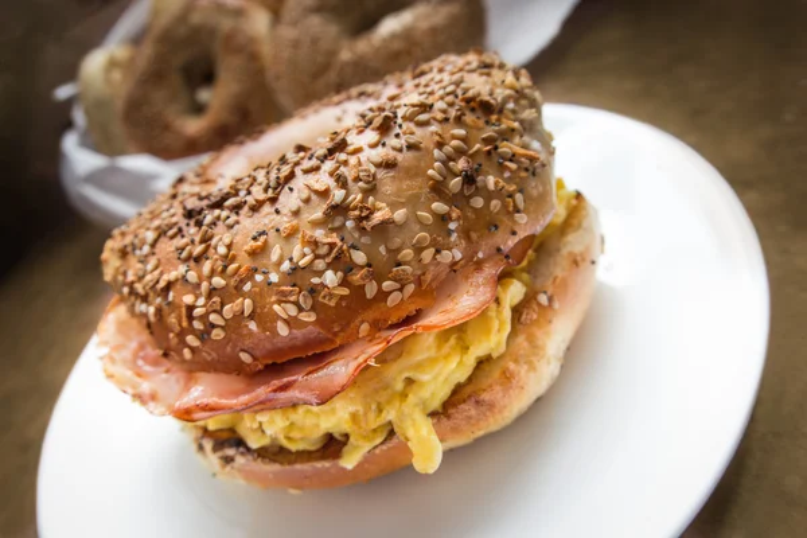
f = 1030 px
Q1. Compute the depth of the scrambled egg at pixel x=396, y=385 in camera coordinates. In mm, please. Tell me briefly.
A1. 231 mm.

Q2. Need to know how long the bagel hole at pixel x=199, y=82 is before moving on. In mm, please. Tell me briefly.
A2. Roughly 27 mm at its longest.

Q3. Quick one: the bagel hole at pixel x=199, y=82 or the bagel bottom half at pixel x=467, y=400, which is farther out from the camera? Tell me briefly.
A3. The bagel hole, by depth.

